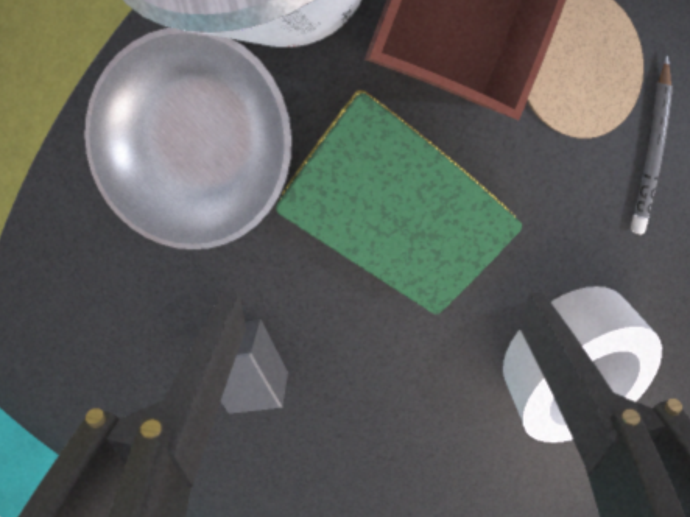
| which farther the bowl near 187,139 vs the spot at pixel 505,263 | The spot at pixel 505,263. |
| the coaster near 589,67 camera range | 6.4in. |
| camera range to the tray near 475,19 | 6.2in. |
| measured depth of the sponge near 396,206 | 7.2in. |
